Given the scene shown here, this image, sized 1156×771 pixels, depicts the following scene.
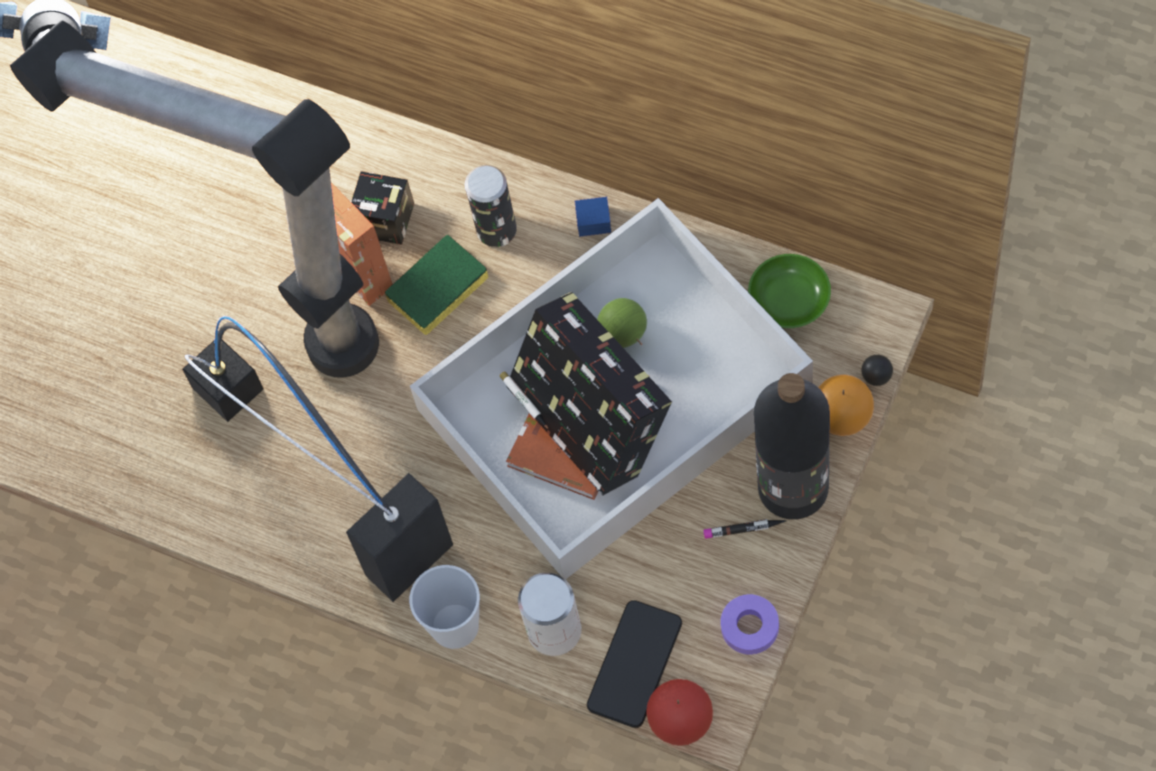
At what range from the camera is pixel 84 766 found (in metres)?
4.202

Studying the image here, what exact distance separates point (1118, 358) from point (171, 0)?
1.616 metres

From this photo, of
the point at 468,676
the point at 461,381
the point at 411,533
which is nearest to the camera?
the point at 411,533

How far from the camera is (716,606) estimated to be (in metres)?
3.280

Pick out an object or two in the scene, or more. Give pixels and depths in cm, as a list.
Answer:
- box [589, 393]: 325.9 cm
- can [490, 206]: 339.5 cm

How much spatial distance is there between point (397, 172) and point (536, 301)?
0.995ft

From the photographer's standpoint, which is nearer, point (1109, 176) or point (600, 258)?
point (600, 258)

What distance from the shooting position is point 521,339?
344.3cm

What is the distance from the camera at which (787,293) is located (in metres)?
3.438

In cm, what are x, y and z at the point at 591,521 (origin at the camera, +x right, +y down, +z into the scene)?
(1.7, 16.8, 333.5)

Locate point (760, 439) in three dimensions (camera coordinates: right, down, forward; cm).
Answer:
(21.3, 6.2, 313.5)

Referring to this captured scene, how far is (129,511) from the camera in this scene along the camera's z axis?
133.61 inches

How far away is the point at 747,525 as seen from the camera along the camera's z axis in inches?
130.18

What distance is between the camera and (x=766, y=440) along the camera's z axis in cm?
311.8

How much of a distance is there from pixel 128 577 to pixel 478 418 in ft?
3.701

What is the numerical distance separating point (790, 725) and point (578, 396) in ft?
3.443

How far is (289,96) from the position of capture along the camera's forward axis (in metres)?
3.621
